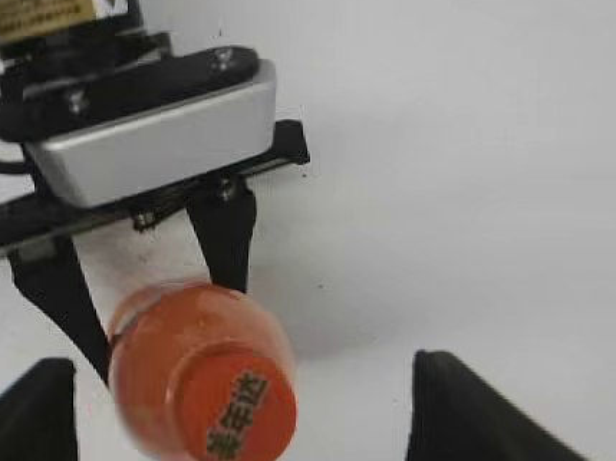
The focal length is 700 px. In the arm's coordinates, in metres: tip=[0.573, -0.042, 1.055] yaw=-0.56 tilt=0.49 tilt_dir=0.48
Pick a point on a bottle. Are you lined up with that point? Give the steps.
Bottle: at (203, 361)
Spot straight below the gripper: (181, 359)
Gap right in the image ≈ 0.004 m
Gap up in the image ≈ 0.000 m
Image right, in the arm's axes = (cos(yaw), sin(yaw)) = (cos(-0.56), sin(-0.56)) = (0.847, -0.531)
Image up, in the arm's axes = (-sin(yaw), cos(yaw)) = (0.531, 0.847)
Move = gap right × image right + gap up × image up = 0.004 × (0.847, -0.531) + 0.000 × (0.531, 0.847) = (0.003, -0.002) m
Goal = tip + move = (0.573, -0.042) + (0.003, -0.002) = (0.576, -0.044) m
Distance to move = √(0.003² + (-0.002)²) = 0.004 m
Lined up (within 0.02 m)? 0.004 < 0.02, so yes
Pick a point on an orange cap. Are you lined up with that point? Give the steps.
Orange cap: at (234, 404)
Spot straight below the gripper: (181, 359)
Gap right in the image ≈ 0.009 m
Gap up in the image ≈ -0.009 m
Image right, in the arm's axes = (cos(yaw), sin(yaw)) = (cos(-0.56), sin(-0.56)) = (0.847, -0.531)
Image up, in the arm's axes = (-sin(yaw), cos(yaw)) = (0.531, 0.847)
Move = gap right × image right + gap up × image up = 0.009 × (0.847, -0.531) + (-0.009) × (0.531, 0.847) = (0.003, -0.012) m
Goal = tip + move = (0.573, -0.042) + (0.003, -0.012) = (0.576, -0.054) m
Distance to move = √(0.003² + (-0.012)²) = 0.012 m
Lined up (within 0.02 m)? 0.012 < 0.02, so yes
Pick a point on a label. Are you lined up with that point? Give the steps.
Label: at (40, 9)
Spot straight below the gripper: (181, 359)
Gap right in the image ≈ -0.034 m
Gap up in the image ≈ 0.112 m
Image right, in the arm's axes = (cos(yaw), sin(yaw)) = (cos(-0.56), sin(-0.56)) = (0.847, -0.531)
Image up, in the arm's axes = (-sin(yaw), cos(yaw)) = (0.531, 0.847)
Move = gap right × image right + gap up × image up = -0.034 × (0.847, -0.531) + 0.112 × (0.531, 0.847) = (0.031, 0.113) m
Goal = tip + move = (0.573, -0.042) + (0.031, 0.113) = (0.604, 0.071) m
Distance to move = √(0.031² + 0.113²) = 0.117 m
Lined up (within 0.02 m)? 0.117 ≥ 0.02, so no
